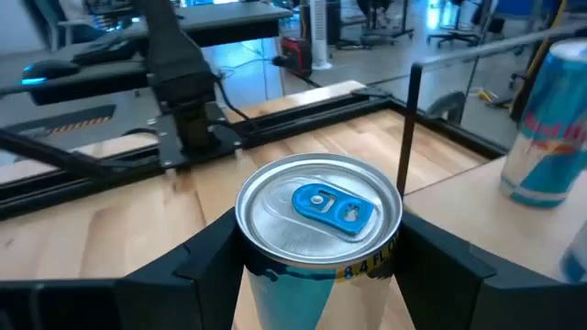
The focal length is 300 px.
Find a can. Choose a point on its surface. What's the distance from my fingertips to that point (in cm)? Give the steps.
Where the fingertips would meet: pixel (320, 217), depth ≈ 10.9 cm
Can: pixel (319, 239), depth ≈ 8.5 cm
Forward = object depth − fingertip depth = 8.5 − 10.9 = -2.4 cm
Right of the fingertips ≈ -0.2 cm
Down from the fingertips ≈ 0.2 cm
Straight-line distance = √(forward² + right² + down²) = √((-2.4)² + (-0.2)² + 0.2²) = 2.4 cm
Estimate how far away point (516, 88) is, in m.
2.630
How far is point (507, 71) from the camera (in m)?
2.983
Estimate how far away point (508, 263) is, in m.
0.063
